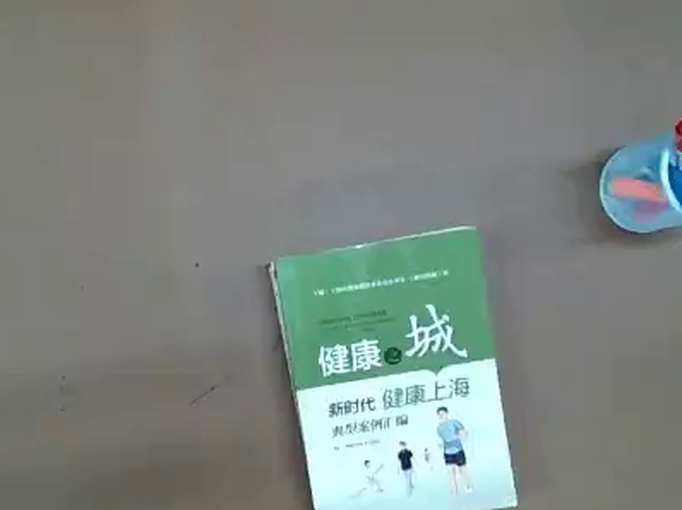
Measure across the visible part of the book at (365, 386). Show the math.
Actual size ~ 17.2 cm
Opposite edges: (296, 398), (495, 365)
Size in pixels = sqrt((495 - 296)**2 + (398 - 365)**2) = 202 px
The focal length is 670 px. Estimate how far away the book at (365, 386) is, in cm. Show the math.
Depth = focal length * actual size / size in pixels = 670 * 17.2 / 202 = 57.0 cm
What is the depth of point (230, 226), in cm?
59.6
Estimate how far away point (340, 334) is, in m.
0.56
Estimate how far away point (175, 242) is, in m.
0.59
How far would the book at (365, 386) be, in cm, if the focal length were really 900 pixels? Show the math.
Depth = focal length * actual size / size in pixels = 900 * 17.2 / 202 = 76.6 cm
